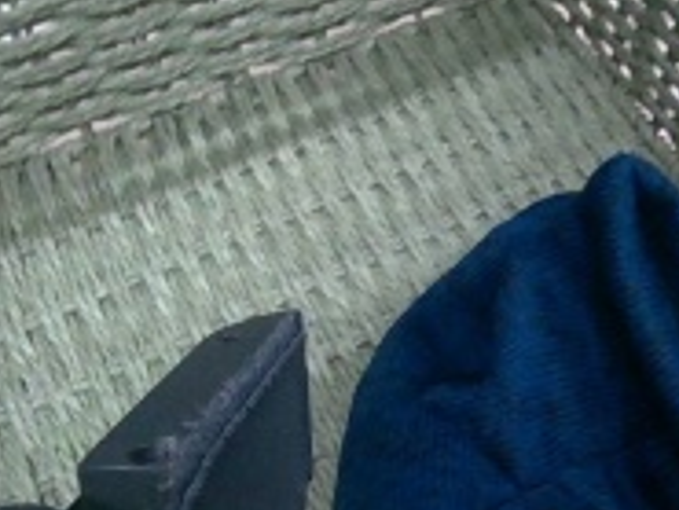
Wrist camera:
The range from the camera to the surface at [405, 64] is 30.1 cm.
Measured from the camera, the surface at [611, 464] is 15.7 cm away.
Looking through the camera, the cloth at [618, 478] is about 15.6 cm away.
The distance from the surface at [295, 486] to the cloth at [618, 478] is 9.0 cm.
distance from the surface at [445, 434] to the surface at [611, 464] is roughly 3.6 cm
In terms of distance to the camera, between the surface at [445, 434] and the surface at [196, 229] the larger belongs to the surface at [196, 229].
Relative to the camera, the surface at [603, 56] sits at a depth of 27.3 cm.
